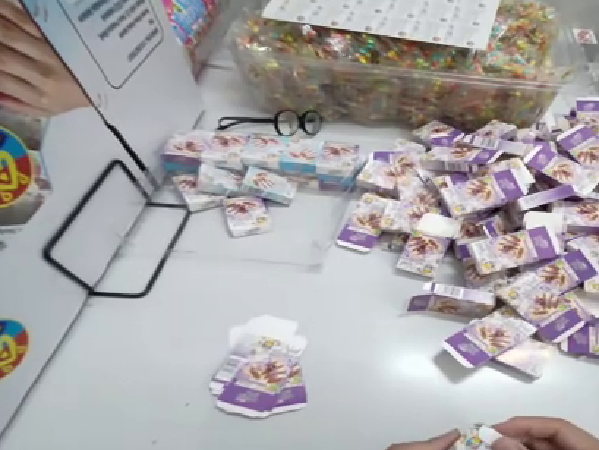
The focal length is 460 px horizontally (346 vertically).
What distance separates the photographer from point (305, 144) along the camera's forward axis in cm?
56.4

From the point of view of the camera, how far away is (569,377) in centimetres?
36.1

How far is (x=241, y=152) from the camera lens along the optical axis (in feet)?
1.82

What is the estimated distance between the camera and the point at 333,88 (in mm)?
640

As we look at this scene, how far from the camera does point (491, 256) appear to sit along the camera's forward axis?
40.2 centimetres

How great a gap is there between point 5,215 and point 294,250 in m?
0.23

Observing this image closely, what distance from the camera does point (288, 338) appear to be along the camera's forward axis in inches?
16.68

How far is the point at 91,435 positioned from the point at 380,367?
0.23 m

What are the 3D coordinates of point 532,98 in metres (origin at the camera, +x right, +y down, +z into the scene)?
(0.297, -0.217, 0.557)

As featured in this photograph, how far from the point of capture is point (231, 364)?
410 mm

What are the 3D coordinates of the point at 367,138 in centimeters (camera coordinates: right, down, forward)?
(9.4, -15.1, 62.7)

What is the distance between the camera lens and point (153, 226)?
541mm

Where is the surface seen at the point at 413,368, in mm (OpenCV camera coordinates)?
(101, 172, 393)

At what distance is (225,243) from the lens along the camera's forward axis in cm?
51.8

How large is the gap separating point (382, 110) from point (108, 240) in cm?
38.6
